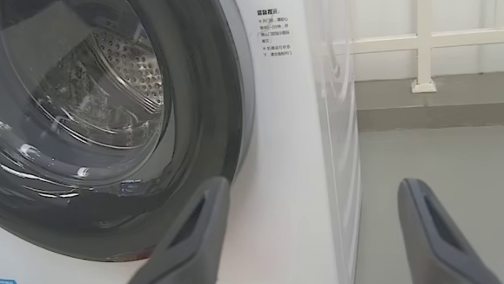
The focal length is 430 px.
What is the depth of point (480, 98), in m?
1.171
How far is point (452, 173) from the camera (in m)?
0.994
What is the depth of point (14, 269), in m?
0.622
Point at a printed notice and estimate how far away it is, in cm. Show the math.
Location: (275, 33)
Opposite edges: (273, 9), (276, 56)
Span in pixels = sqrt((276 - 273)^2 + (56 - 9)^2) = 47 px
True span: about 4.4 cm
Depth = focal length * true span / span in pixels = 430 * 4.4 / 47 = 40.3 cm
